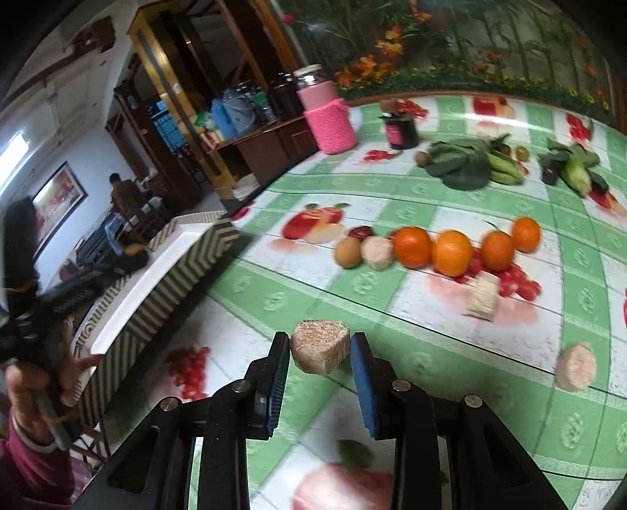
How much farther the surface at 324,127 is than the surface at 258,462 from the camera: 26.7 cm.
The distance between the lens and the surface at 195,125 is 149.5 cm.
The surface at 263,235 sits 30.7 cm from the camera.
The photo places the surface at 184,181 at a depth of 312.0 cm.
When the surface at 284,175 and the surface at 404,118 are compared by distance to the camera, the closer is the surface at 404,118.
